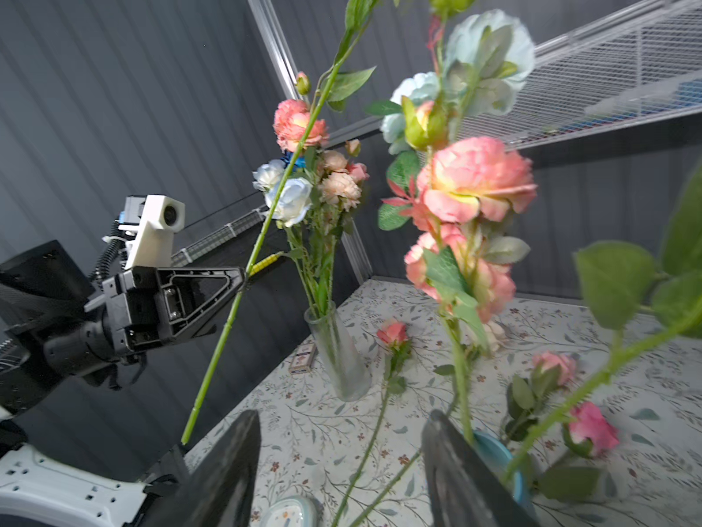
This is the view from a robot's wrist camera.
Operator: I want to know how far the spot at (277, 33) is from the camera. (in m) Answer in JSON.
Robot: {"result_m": 0.822}
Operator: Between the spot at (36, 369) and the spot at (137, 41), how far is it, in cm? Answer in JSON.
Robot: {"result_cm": 68.1}
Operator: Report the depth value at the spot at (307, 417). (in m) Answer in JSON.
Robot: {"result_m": 0.651}
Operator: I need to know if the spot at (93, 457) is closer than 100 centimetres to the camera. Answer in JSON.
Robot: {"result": true}
